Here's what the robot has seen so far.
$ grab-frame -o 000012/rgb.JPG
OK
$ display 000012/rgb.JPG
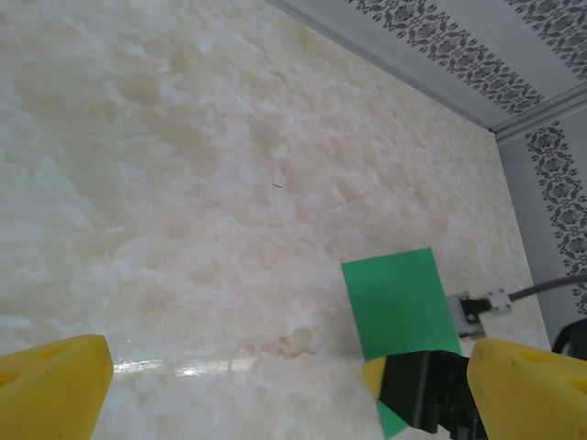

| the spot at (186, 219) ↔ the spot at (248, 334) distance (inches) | 4.5 |
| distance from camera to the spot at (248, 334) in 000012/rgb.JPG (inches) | 12.4 |
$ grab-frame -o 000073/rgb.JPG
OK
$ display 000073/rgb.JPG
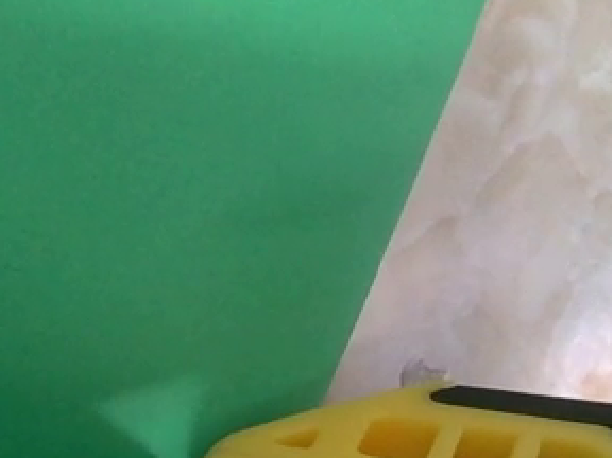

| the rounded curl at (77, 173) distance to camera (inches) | 3.9 |
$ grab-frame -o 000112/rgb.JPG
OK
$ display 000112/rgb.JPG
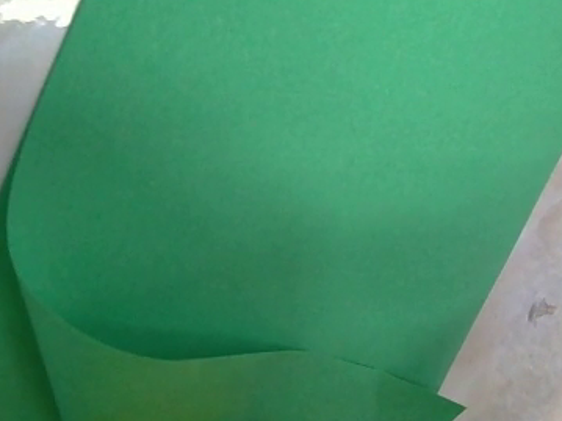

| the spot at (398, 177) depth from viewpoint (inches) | 3.8 |
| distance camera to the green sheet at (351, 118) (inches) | 3.4 |
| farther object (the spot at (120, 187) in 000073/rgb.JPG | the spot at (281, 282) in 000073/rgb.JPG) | spot at (281, 282) in 000073/rgb.JPG |
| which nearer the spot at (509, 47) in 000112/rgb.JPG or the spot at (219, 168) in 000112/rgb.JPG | spot at (219, 168) in 000112/rgb.JPG |
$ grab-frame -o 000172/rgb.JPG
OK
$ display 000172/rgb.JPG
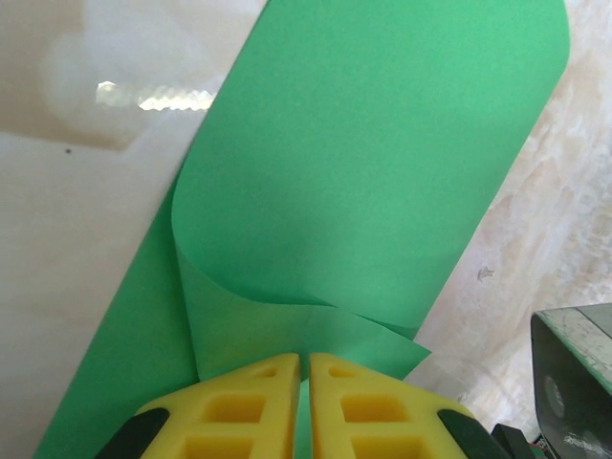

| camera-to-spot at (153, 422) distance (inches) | 2.4 |
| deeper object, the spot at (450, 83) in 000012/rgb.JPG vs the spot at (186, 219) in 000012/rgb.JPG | spot at (450, 83) in 000012/rgb.JPG |
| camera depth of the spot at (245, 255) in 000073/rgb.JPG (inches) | 4.7 |
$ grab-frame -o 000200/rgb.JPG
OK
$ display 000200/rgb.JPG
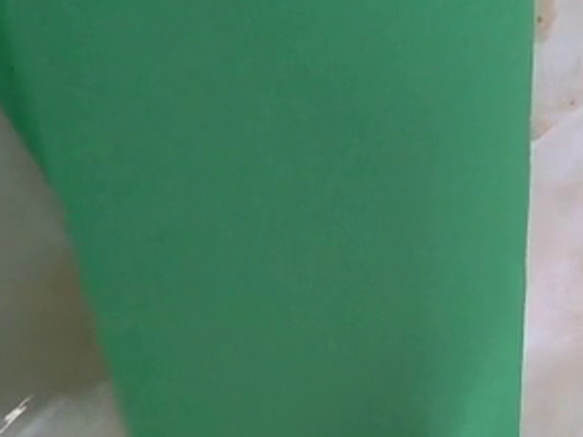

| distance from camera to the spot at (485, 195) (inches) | 4.4 |
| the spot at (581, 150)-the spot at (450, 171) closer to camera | spot at (450, 171) |
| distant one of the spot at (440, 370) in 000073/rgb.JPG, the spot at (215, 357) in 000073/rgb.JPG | spot at (440, 370) in 000073/rgb.JPG |
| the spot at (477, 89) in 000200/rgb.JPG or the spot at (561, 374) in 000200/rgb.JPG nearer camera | spot at (477, 89) in 000200/rgb.JPG |
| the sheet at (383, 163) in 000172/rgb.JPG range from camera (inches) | 3.5 |
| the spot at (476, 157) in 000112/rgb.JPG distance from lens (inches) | 4.3 |
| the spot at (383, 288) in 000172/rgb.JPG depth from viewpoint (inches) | 4.2 |
